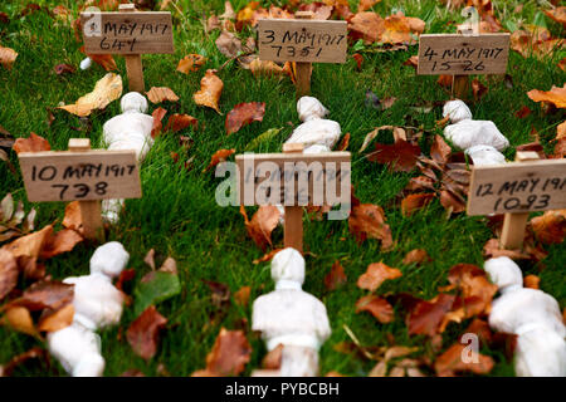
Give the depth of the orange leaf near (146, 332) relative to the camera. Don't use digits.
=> One hundred centimetres
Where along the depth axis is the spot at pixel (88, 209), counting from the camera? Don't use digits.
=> One hundred ten centimetres
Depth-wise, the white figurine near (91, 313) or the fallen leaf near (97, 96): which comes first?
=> The white figurine
